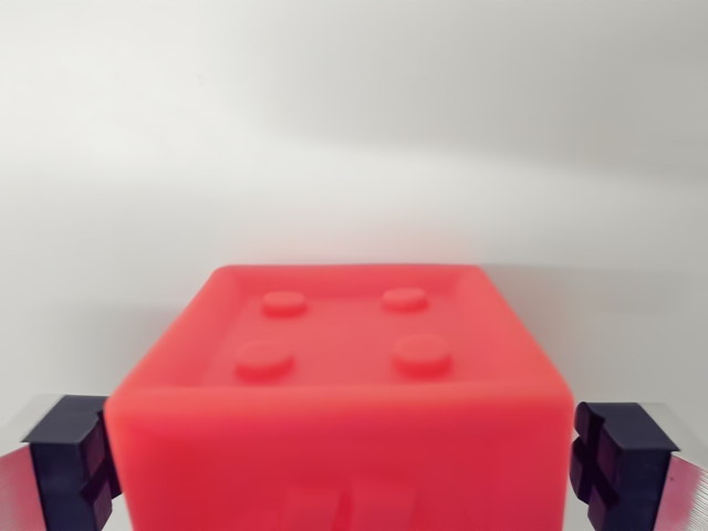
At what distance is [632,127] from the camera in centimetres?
10.3

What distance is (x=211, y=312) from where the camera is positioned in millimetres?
93

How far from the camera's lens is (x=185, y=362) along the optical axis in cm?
7.8

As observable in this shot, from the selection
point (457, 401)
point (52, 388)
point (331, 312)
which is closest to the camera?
point (457, 401)

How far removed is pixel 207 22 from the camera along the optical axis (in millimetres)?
97

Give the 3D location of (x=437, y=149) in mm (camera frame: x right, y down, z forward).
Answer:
(14, -22, 104)

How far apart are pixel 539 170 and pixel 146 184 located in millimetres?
73

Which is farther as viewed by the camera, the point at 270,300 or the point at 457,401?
the point at 270,300

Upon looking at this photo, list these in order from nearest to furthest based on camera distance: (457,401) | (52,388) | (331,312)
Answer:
(457,401) < (331,312) < (52,388)

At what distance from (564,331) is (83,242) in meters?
0.097

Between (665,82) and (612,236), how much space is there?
0.029m

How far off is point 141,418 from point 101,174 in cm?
5.5

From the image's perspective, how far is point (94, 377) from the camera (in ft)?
0.382

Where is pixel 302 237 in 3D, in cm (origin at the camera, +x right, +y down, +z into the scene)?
(-1.2, -0.6, 10.8)

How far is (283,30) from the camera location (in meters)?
0.098

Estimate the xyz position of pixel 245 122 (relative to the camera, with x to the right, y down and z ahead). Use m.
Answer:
(-0.021, -0.026, 0.102)

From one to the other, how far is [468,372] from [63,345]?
0.084m

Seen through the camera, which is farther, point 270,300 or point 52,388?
point 52,388

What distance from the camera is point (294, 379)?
0.245 feet

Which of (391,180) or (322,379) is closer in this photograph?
(322,379)

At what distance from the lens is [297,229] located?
108mm

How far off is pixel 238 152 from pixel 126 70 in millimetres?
23

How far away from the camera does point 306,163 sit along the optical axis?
4.10 inches
